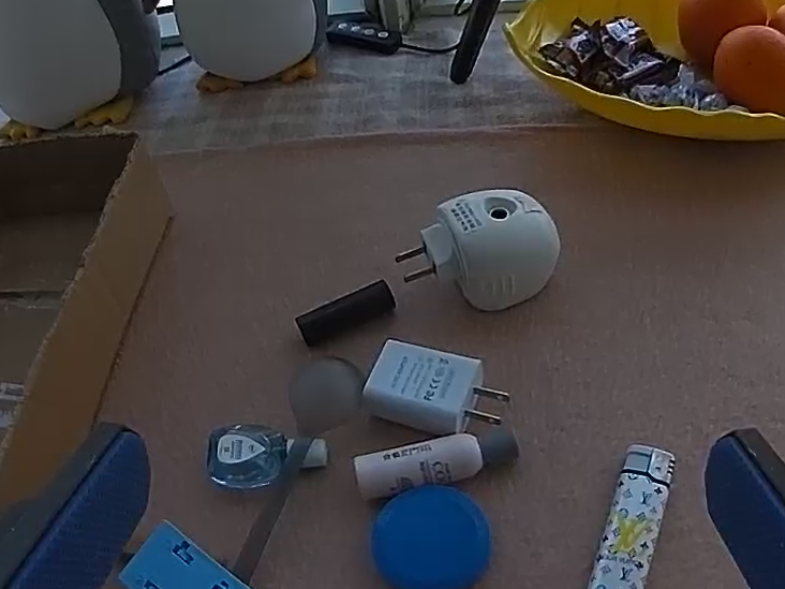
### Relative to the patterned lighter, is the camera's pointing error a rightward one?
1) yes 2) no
2

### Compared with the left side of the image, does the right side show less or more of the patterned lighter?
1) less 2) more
2

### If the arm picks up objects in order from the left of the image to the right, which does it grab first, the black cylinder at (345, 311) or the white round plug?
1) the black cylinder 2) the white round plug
1

